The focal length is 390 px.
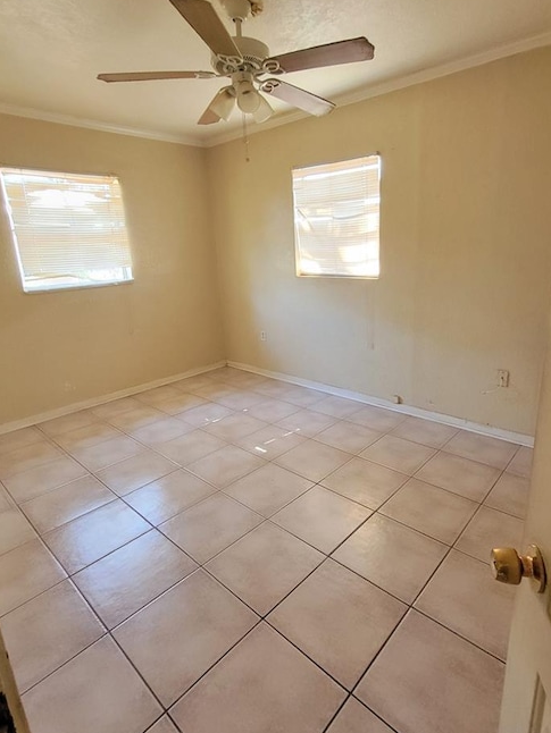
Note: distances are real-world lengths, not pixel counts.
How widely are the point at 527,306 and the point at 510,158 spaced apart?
0.93 meters

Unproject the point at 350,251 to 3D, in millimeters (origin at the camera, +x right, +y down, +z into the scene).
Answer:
(649, -990, 3227)

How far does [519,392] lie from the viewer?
257 cm

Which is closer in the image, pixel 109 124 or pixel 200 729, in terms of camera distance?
pixel 200 729

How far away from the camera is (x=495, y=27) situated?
77.1 inches

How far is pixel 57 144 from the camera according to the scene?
324 cm

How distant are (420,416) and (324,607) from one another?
6.24ft

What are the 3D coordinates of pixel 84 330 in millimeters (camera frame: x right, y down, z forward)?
(-1738, -346, 3684)

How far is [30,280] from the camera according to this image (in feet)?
10.8

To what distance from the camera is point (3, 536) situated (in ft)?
7.04

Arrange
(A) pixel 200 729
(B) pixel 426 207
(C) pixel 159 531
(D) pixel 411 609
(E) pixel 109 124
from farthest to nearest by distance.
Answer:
(E) pixel 109 124
(B) pixel 426 207
(C) pixel 159 531
(D) pixel 411 609
(A) pixel 200 729

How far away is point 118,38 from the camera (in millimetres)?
2049

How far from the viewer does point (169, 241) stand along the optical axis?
13.4 ft

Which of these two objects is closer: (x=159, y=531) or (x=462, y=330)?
(x=159, y=531)

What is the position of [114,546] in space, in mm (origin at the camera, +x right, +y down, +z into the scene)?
(-781, 874, 2023)

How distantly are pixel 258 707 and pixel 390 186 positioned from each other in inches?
119

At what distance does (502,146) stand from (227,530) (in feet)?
9.07

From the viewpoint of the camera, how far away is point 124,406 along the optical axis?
149 inches

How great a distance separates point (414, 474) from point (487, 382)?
910 millimetres

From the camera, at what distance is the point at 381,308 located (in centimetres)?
314

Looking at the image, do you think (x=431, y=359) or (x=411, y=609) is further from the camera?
(x=431, y=359)

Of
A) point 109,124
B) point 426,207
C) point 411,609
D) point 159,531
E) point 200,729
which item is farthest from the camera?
point 109,124

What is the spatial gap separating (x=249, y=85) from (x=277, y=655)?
243 centimetres
